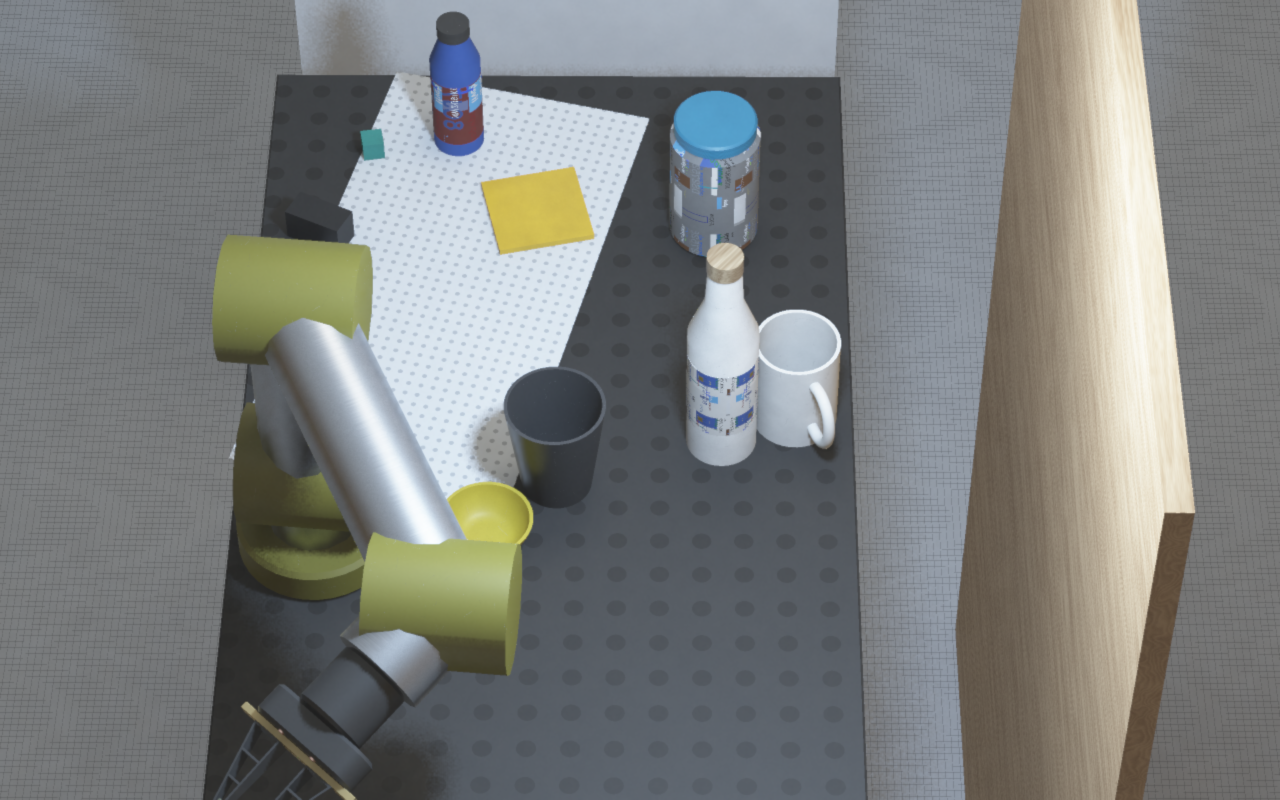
**Question:** Tell me how far into the scene the block located at (x=318, y=220) sits, measured from the camera. No need to be exact.
**Answer:** The block located at (x=318, y=220) has a depth from the camera of 11ft.

**Question:** Verify: width of the cup located at (x=555, y=433) > 0.2ft? (Y/N)
**Answer:** Y

**Question:** Find the depth of the jar located at (x=714, y=172). No need to be exact.
**Answer:** The range from the camera to the jar located at (x=714, y=172) is 10ft.

**Question:** Give me the depth of the cup located at (x=555, y=433). No need to be exact.
**Answer:** The distance between the lens and the cup located at (x=555, y=433) is 10ft.

